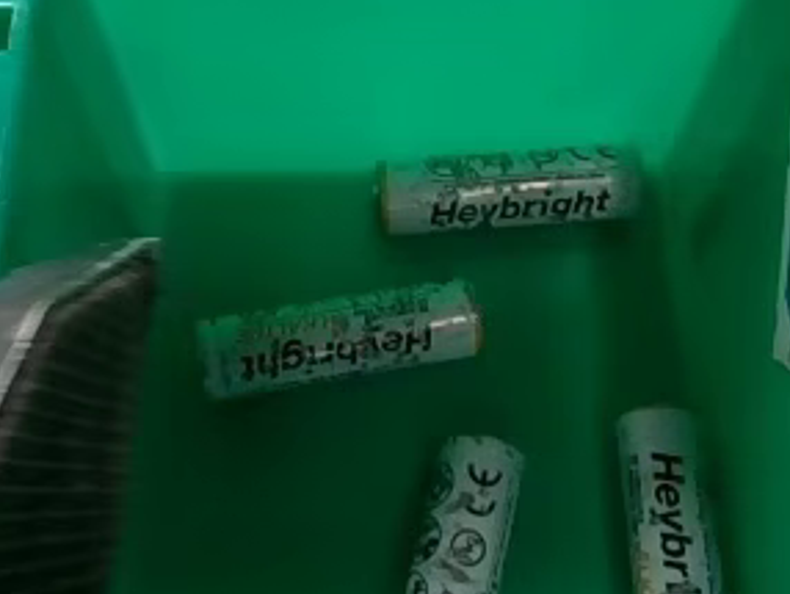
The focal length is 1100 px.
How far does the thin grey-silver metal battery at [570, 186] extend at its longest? I'd guess 49 mm.
